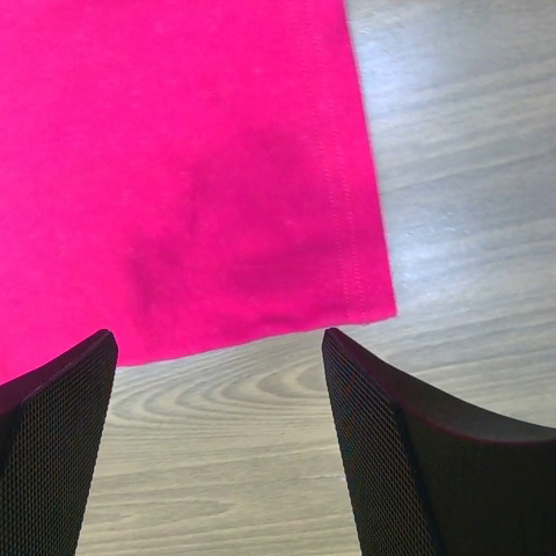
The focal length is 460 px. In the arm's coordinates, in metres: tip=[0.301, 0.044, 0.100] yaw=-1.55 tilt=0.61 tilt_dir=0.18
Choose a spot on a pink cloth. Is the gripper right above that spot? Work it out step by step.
Pink cloth: at (140, 168)
Going straight down, the gripper lands at: (242, 276)
Gap right in the image ≈ -0.047 m
Gap up in the image ≈ 0.053 m
Image right, in the arm's axes = (cos(yaw), sin(yaw)) = (cos(-1.55), sin(-1.55)) = (0.021, -1.000)
Image up, in the arm's axes = (-sin(yaw), cos(yaw)) = (1.000, 0.021)
Move = gap right × image right + gap up × image up = -0.047 × (0.021, -1.000) + 0.053 × (1.000, 0.021) = (0.052, 0.048) m
New position = tip + move = (0.301, 0.044) + (0.052, 0.048) = (0.353, 0.092) m
Distance to move = √(0.052² + 0.048²) = 0.071 m
Lined up (within 0.02 m)? 0.071 ≥ 0.02, so no
